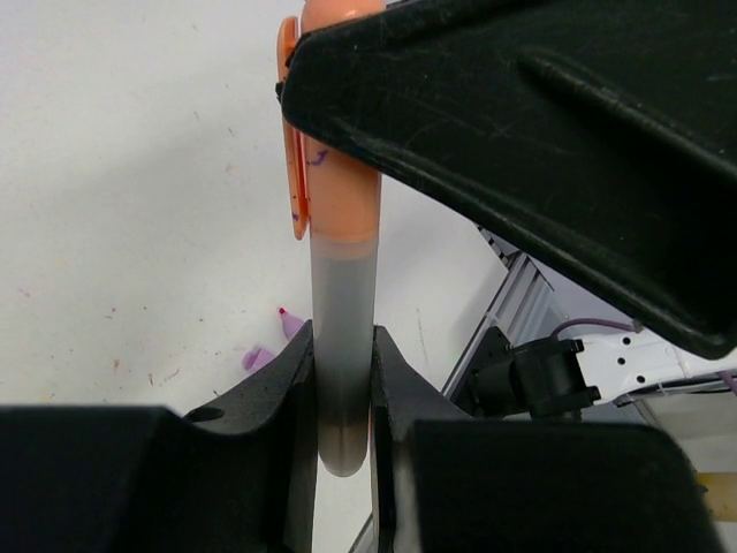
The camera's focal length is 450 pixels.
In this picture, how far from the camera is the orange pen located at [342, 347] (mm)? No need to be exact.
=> It's 103 millimeters away.
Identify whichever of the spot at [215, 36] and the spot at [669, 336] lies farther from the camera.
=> The more distant is the spot at [215, 36].
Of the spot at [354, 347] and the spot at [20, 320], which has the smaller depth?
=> Pretty sure it's the spot at [354, 347].
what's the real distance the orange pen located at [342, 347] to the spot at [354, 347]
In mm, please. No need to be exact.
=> About 3 millimeters apart.
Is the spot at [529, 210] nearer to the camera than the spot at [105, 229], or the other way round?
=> I'd say the spot at [529, 210].
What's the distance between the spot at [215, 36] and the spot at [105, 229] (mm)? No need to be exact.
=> Estimated: 280 millimeters.
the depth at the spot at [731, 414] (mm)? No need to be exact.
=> It's roughly 816 millimeters from the lens.
